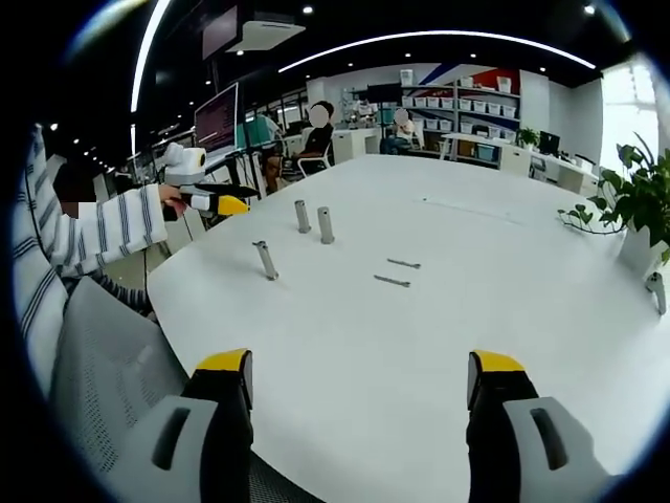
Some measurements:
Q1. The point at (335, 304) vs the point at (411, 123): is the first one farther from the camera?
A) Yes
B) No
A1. B

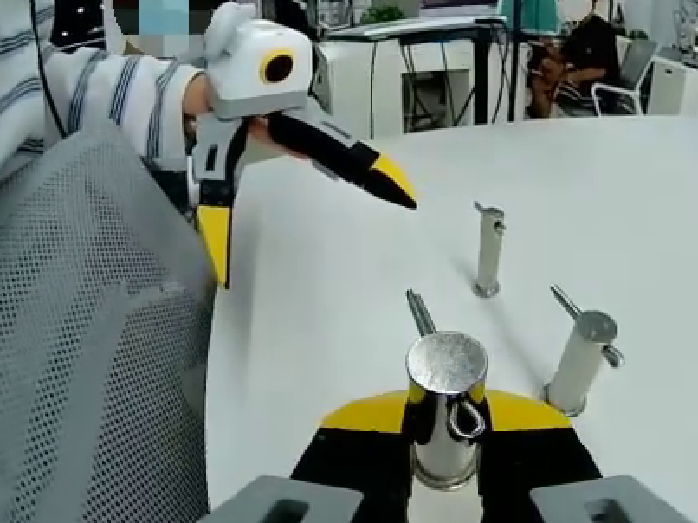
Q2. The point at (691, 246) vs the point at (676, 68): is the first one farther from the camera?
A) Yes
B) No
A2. B

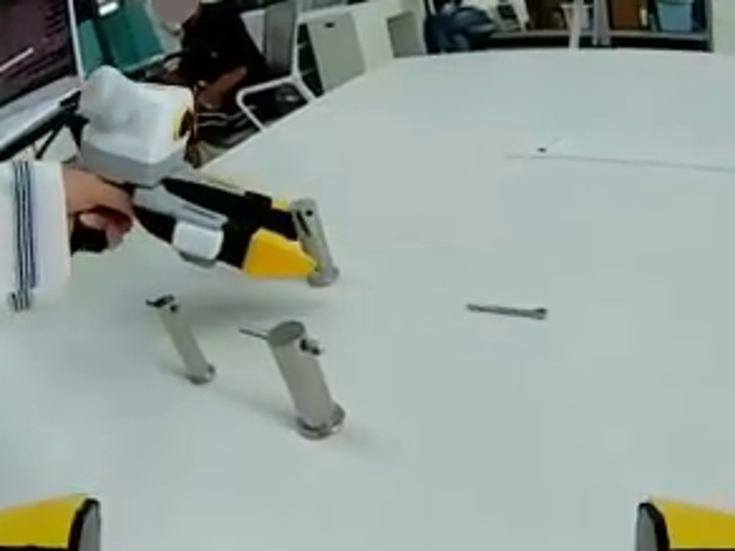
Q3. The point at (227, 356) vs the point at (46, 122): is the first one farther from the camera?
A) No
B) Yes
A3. A

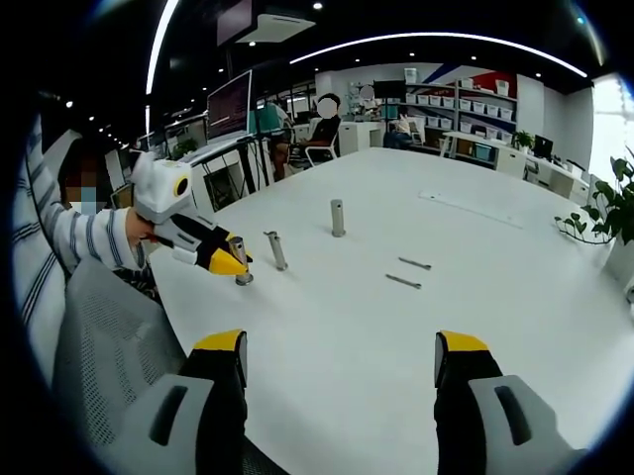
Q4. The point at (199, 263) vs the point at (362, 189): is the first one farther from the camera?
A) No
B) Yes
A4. A

